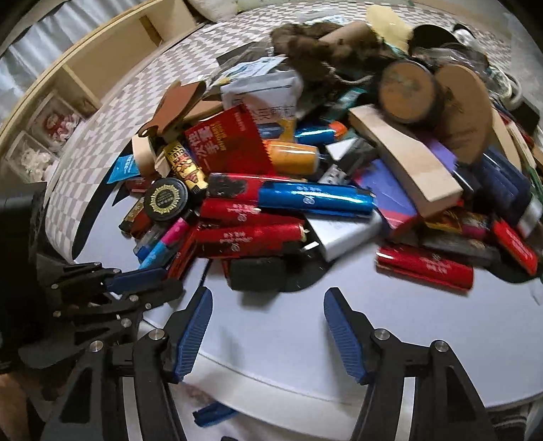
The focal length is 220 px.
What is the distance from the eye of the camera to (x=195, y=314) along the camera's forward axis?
88 mm

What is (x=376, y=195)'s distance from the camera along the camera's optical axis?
0.136 m

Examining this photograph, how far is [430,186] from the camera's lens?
108 millimetres

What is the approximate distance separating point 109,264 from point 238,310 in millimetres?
182

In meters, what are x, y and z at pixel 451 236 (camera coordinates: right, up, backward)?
(0.133, -0.009, -0.121)

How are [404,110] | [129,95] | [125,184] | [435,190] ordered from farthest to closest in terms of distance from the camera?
[129,95] > [125,184] > [404,110] > [435,190]

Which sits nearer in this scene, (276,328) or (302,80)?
(276,328)

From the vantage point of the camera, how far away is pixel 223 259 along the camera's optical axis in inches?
6.28

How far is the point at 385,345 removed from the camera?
0.063 meters

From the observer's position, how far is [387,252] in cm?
12.9

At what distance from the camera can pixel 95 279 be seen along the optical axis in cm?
12.2

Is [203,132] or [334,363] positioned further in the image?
[203,132]

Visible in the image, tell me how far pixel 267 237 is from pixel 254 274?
0.025 meters

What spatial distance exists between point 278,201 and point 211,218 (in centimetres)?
5.4

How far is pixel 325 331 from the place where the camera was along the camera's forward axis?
12.5 cm

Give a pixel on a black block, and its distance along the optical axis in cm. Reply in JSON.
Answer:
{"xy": [256, 273], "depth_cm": 13.5}

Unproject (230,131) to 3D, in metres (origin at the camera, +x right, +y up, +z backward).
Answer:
(-0.031, 0.067, -0.153)

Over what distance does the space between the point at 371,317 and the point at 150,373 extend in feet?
0.417
